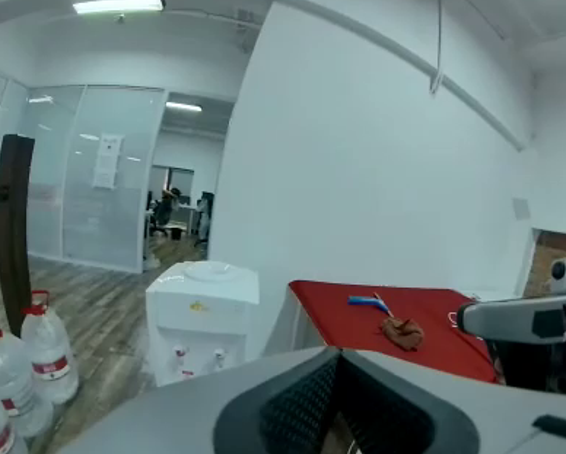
Locate the dispenser and estimate the distance from the camera (cm). (202, 317), 54.1 centimetres
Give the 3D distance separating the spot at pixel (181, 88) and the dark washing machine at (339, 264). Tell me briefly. This photo doesn't show any dark washing machine.
